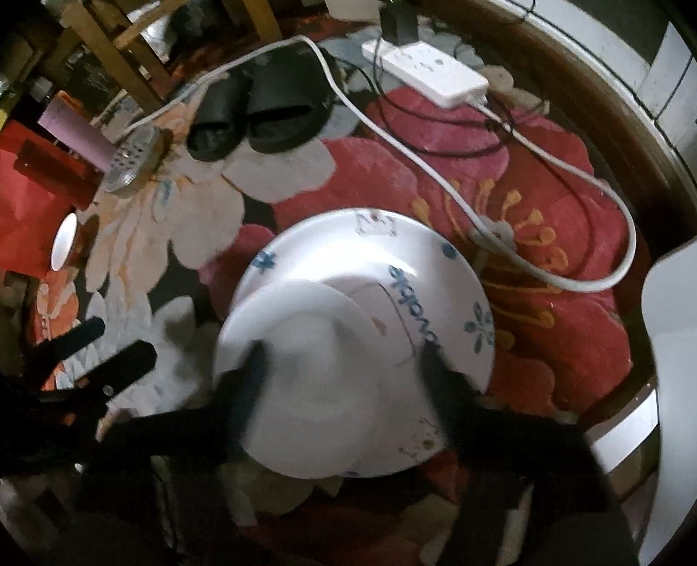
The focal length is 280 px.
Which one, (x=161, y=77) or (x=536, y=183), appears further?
(x=161, y=77)

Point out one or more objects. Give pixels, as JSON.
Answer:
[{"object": "white chair", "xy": [680, 354]}, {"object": "small plain white plate", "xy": [308, 377]}]

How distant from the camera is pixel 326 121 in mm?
294

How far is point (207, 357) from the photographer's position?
0.25 metres

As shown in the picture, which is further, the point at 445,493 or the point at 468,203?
the point at 468,203

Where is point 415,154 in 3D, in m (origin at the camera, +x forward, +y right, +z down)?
(0.265, 0.072, -0.135)

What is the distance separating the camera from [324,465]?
0.13 meters

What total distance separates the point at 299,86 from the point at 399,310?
28.1 centimetres

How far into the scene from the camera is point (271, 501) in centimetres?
19.4

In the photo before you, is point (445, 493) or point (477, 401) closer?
point (477, 401)

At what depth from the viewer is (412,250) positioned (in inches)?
7.63

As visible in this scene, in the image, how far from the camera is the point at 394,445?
0.17 m

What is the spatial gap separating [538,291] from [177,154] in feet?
1.62

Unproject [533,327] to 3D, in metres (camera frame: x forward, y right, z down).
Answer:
(0.204, 0.163, 0.039)

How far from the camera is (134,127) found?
1.300 ft

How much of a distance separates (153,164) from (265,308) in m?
0.36

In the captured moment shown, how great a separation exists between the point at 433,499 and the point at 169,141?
1.911 feet

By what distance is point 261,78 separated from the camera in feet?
0.90
